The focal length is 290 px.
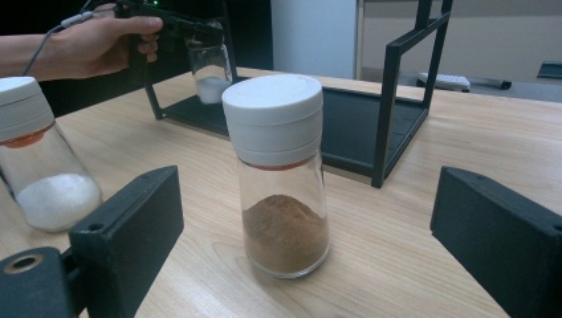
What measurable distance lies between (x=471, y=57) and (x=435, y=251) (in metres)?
1.544

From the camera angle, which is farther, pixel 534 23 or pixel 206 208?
pixel 534 23

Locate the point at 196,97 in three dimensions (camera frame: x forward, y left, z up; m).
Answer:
(0.597, 0.174, 0.128)

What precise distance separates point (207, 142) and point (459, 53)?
1507 mm

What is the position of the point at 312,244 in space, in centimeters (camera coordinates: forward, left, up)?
(21.8, -2.4, -6.5)

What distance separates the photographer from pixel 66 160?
289 millimetres

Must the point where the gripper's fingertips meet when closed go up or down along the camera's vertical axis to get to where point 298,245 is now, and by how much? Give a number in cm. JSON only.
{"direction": "down", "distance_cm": 5.7}

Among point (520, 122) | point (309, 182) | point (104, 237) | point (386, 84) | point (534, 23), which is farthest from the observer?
point (534, 23)

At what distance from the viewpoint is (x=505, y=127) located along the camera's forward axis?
417 millimetres

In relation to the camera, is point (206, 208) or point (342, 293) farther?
point (206, 208)

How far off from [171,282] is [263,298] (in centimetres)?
8.0

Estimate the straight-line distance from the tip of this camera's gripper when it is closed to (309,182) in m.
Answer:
0.084

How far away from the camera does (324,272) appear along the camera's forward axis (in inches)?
9.36

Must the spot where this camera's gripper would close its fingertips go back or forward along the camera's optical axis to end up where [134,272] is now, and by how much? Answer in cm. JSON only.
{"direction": "back", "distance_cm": 4.5}

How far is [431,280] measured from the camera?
0.223 metres

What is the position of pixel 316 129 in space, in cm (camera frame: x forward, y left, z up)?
(17.6, -2.1, 1.8)

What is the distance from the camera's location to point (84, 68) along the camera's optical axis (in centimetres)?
41.0

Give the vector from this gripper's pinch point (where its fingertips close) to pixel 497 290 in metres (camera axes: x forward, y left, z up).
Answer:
(-0.037, -0.048, -0.028)

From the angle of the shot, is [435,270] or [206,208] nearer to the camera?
[435,270]

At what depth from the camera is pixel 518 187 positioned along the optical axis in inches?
11.98

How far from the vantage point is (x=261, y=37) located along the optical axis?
153.6 cm

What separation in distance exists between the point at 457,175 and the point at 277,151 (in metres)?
0.101

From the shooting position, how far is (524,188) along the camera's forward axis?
302mm

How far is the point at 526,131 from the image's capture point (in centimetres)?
40.2

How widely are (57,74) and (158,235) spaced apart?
1.446 ft

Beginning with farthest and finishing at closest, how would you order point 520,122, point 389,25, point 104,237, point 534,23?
1. point 389,25
2. point 534,23
3. point 520,122
4. point 104,237

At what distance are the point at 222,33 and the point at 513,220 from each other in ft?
1.563
